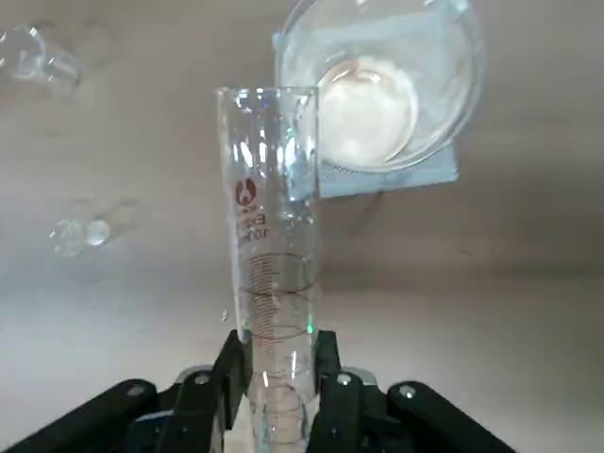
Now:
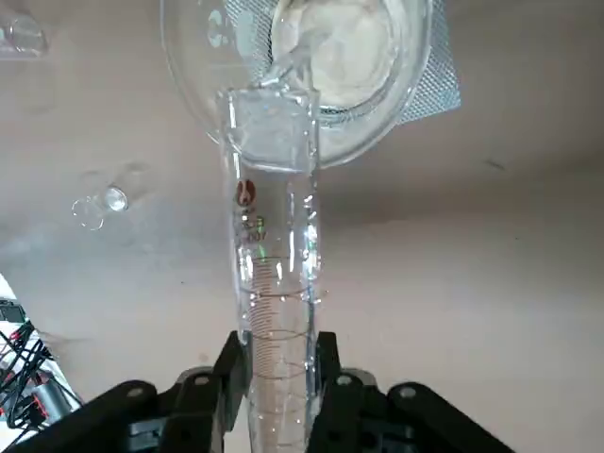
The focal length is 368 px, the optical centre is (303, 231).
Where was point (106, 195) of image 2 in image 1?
[89, 225]
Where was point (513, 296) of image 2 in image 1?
[475, 381]
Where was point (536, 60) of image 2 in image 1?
[498, 172]
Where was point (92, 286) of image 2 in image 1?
[34, 324]
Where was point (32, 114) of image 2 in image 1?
[38, 136]
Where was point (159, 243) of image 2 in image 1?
[129, 283]
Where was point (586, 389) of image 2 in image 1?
out of view
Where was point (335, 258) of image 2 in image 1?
hidden
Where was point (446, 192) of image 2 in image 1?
[421, 271]
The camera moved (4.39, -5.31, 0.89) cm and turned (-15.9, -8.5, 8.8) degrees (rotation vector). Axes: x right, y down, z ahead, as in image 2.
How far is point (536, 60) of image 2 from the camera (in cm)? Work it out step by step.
Same point in image 1: (498, 172)
Lens distortion: small
Without the rotation = (498, 172) rotated by (15.9, 8.5, -8.8) degrees = (579, 5)
Shift in y = 5 - 60 = -55 px
Pixels from centre = 5 - 231 = -226 px
Depth = (focal length * move down - pixels from centre * move ahead) / shift = (368 * (-5.31) - (-226) * 0.89) / (-55) = (-1954.08 - (-201.14)) / (-55) = -1752.94 / (-55) = 31.9 cm
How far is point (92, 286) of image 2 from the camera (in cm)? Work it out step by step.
Same point in image 1: (34, 324)
Lens distortion: small
Without the rotation = (34, 324) rotated by (15.9, 8.5, -8.8) degrees = (126, 248)
Shift in y = 248 - 286 = -38 px
Pixels from centre = 248 - 231 = 17 px
Depth = (focal length * move down - pixels from centre * move ahead) / shift = (368 * (-5.31) - 17 * 0.89) / (-38) = (-1954.08 - 15.13) / (-38) = -1969.21 / (-38) = 51.8 cm
